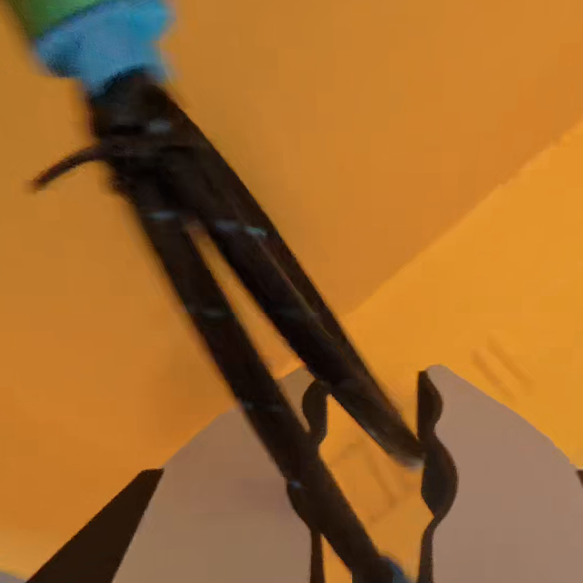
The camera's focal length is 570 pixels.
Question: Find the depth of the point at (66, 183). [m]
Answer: roughly 0.170 m

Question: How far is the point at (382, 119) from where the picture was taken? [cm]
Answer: roughly 18.4 cm

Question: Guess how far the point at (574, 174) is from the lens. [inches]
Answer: roughly 7.6 in

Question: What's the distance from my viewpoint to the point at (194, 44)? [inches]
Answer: roughly 6.4 in

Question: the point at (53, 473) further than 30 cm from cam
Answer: no

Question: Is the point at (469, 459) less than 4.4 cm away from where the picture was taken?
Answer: no

